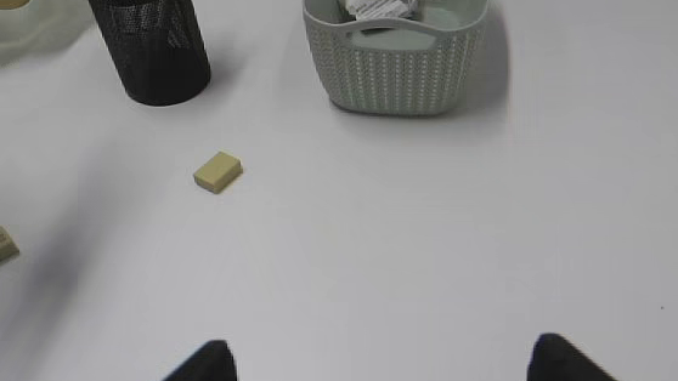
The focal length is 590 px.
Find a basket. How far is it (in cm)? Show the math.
Position in the image: (401, 67)
Edge pixels: (312, 53), (475, 53)
Span in pixels = 475 − 312 = 163 px
Actual span ≈ 13.1 cm
Depth = focal length × actual span / span in pixels = 590 × 13.1 / 163 = 47.4 cm
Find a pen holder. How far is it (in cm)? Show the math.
Position in the image: (150, 28)
Edge pixels: (110, 54), (197, 25)
Span in pixels = √((197 − 110)² + (54 − 25)²) = 92 px
Actual span ≈ 7.5 cm
Depth = focal length × actual span / span in pixels = 590 × 7.5 / 92 = 48.1 cm
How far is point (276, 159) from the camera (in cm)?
48.8
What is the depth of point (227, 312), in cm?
39.9
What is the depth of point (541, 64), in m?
0.559
